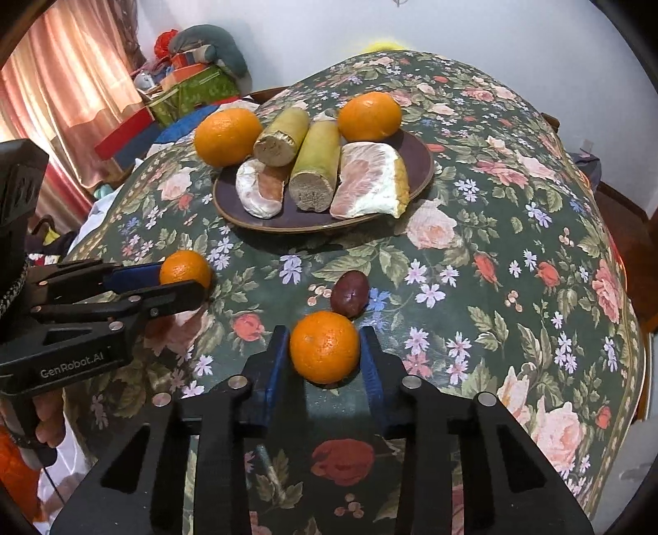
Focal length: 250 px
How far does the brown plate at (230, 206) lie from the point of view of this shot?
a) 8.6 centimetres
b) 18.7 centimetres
b
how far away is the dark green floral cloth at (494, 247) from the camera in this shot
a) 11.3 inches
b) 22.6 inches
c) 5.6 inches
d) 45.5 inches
c
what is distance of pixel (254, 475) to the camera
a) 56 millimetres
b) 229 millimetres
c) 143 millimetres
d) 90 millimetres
d
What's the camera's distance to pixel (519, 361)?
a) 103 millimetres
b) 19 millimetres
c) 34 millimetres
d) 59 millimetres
a
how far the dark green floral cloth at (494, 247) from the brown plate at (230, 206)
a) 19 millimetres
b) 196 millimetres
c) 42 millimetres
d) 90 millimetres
b
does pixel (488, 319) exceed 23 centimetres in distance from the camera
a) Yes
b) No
b
